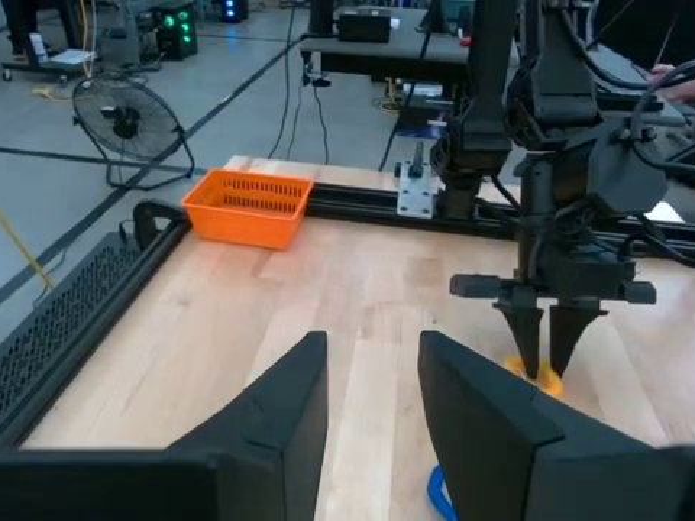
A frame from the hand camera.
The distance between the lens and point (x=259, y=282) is 55.5 cm.
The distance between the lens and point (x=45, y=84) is 371.7 cm.
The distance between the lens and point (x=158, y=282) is 54.3 cm.
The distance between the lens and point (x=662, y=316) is 55.2 cm.
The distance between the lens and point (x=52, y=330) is 79.2 cm.
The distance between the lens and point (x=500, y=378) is 7.9 cm.
